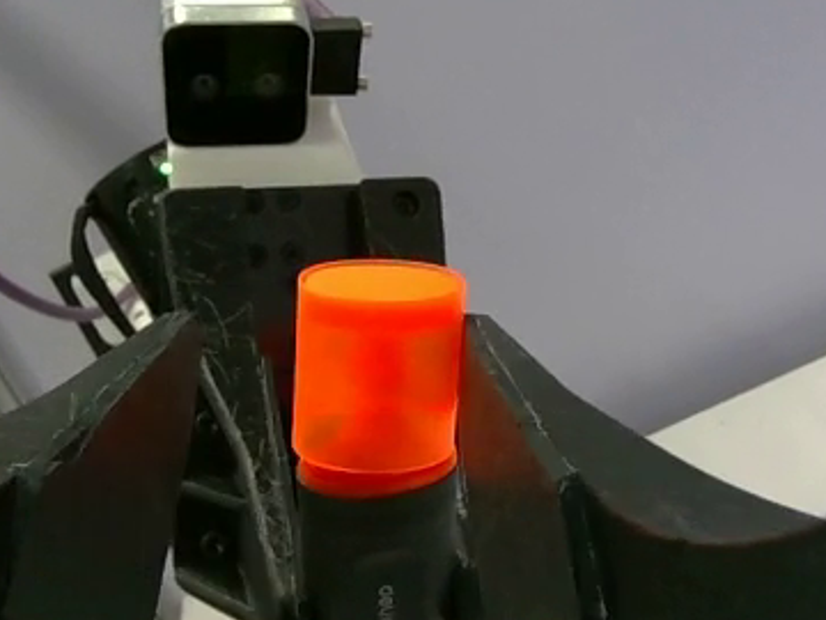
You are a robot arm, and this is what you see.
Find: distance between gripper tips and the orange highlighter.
17 millimetres
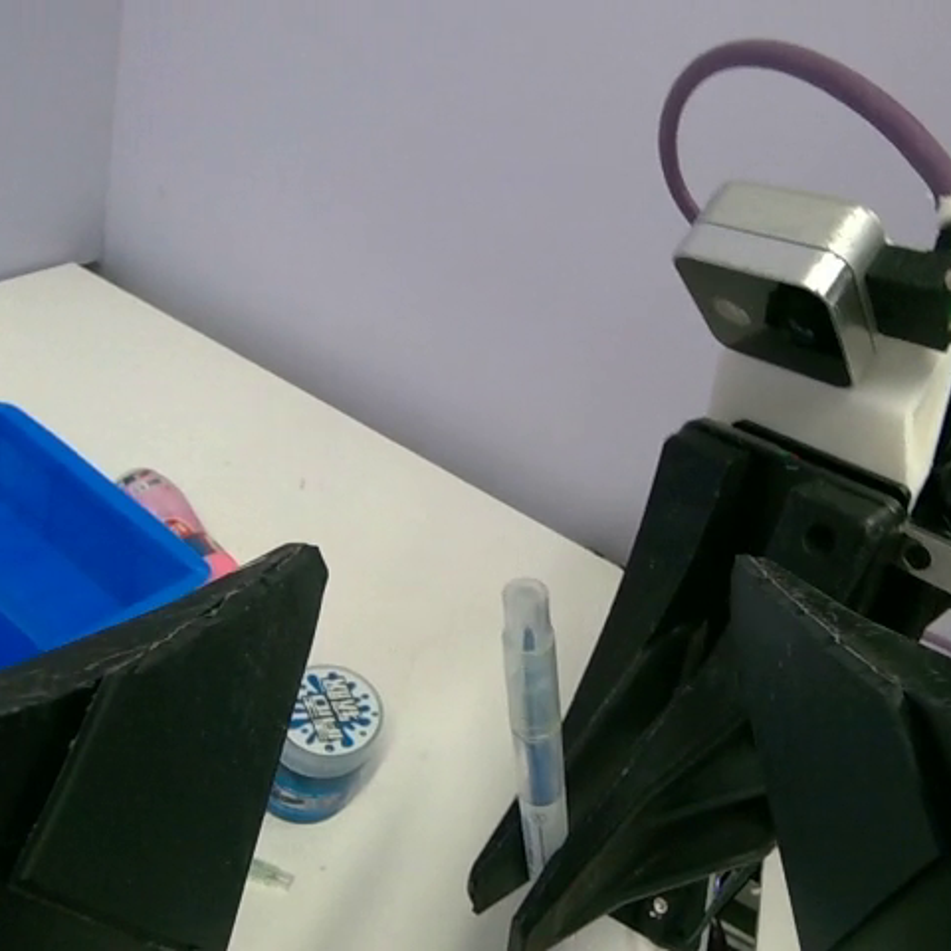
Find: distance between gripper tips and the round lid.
333 millimetres
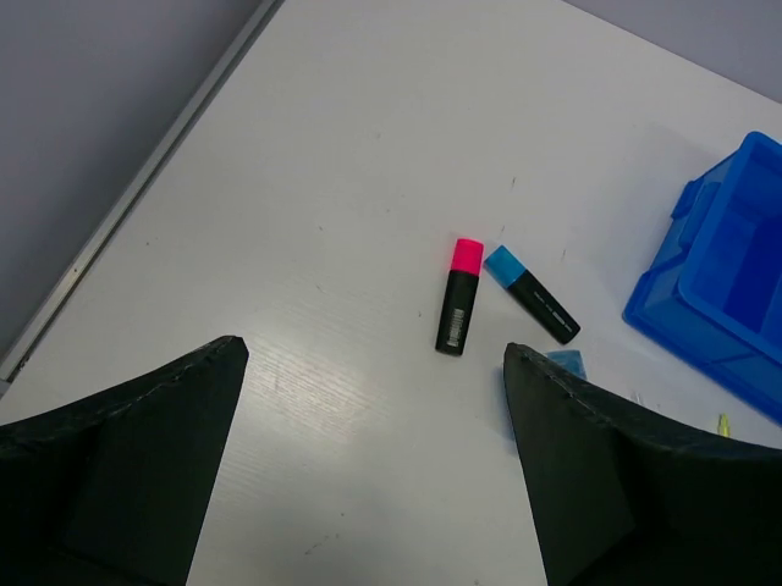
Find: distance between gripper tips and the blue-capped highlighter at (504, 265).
304 millimetres
